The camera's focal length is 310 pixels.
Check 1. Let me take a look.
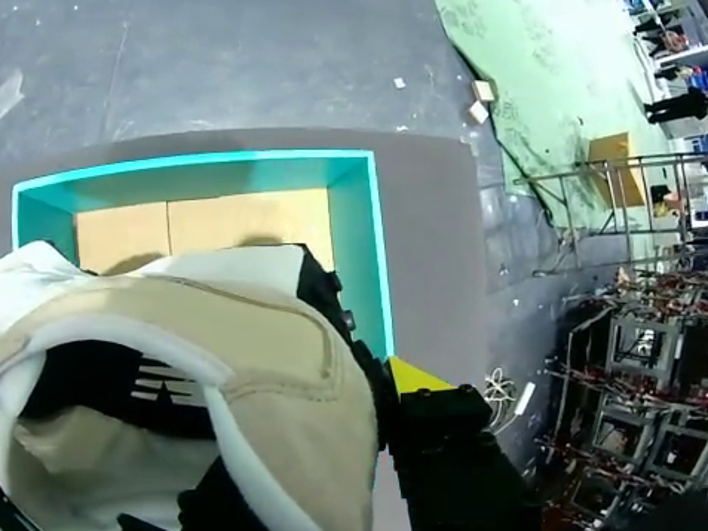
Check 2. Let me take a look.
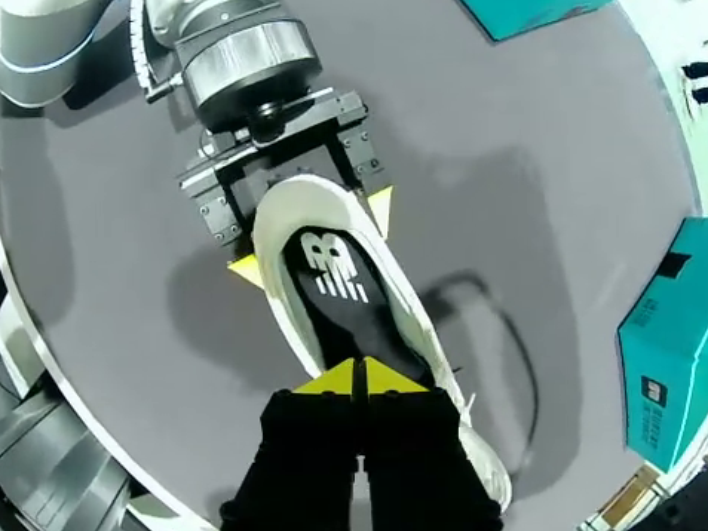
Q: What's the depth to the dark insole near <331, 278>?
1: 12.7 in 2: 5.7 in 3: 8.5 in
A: 3
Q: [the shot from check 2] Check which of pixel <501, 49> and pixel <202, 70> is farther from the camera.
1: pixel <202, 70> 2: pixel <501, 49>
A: 2
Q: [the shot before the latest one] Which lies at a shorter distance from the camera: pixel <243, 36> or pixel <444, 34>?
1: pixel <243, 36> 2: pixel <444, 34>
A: 1
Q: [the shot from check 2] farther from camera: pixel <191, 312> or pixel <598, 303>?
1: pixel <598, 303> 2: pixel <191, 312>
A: 1
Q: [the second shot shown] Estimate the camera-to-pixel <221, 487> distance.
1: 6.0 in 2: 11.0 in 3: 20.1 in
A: 2
